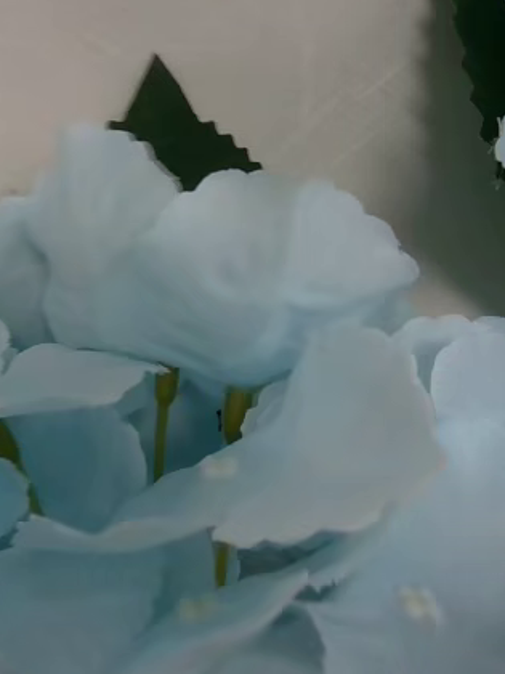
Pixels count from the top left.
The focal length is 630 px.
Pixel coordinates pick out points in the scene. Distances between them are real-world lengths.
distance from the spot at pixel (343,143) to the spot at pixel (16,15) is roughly 6.3 centimetres
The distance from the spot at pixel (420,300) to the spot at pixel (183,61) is 7.2 centimetres.
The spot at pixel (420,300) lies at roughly 14.4 centimetres from the camera.
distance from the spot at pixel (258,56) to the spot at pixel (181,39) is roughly 1.4 centimetres
